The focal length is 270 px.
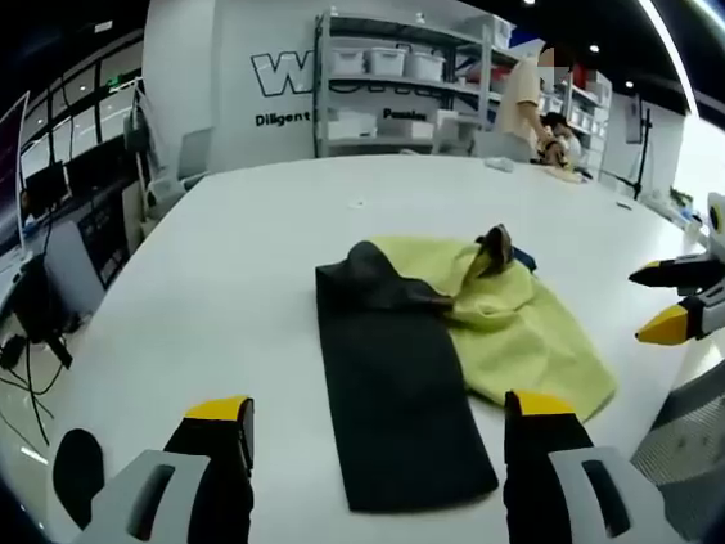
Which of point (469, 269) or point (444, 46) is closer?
point (469, 269)

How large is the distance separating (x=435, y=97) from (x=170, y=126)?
2679 mm

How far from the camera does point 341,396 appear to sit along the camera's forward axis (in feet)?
0.654

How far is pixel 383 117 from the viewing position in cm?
249.6

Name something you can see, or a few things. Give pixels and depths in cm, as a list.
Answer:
- table [216,262]: 37.3 cm
- garment [525,327]: 21.6 cm
- person [525,95]: 112.0 cm
- dark sleeve [396,391]: 19.7 cm

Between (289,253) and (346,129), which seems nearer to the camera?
(289,253)

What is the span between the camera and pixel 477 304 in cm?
27.3

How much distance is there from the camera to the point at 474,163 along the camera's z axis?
3.461 ft

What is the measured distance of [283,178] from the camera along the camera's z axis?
0.781m

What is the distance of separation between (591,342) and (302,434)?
0.314 meters

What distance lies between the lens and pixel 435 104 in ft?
8.426

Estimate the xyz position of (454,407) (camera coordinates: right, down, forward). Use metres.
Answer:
(0.069, 0.103, 0.182)

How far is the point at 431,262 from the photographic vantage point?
31.4cm

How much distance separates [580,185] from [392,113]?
208.7 centimetres

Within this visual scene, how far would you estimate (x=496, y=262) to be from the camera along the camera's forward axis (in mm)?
305

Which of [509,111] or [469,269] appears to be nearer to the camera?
[469,269]

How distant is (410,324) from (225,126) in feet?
8.585

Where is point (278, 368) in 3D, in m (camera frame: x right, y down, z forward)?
(-0.076, 0.085, 0.224)
